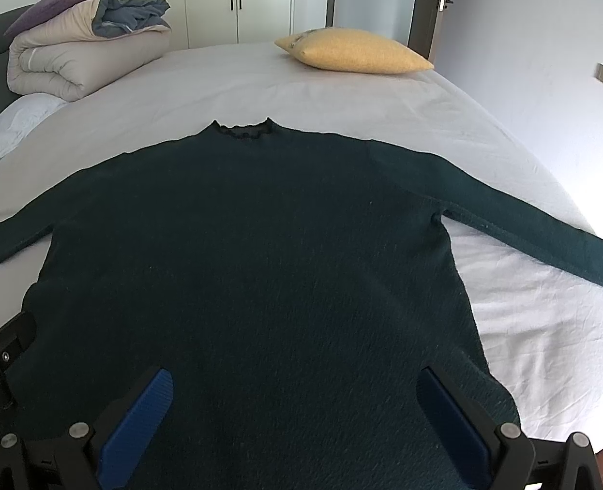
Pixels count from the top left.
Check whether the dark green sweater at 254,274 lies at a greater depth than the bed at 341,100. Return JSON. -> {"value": false}
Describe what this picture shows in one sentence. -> A dark long-sleeved top is spread out flat on a bed, with a pillow and folded bedding behind it and gripper fingers at the bottom edge of the view.
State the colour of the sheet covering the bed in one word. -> White
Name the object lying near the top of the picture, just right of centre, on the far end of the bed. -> a pillow
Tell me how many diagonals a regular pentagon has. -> A regular pentagon has five diagonals.
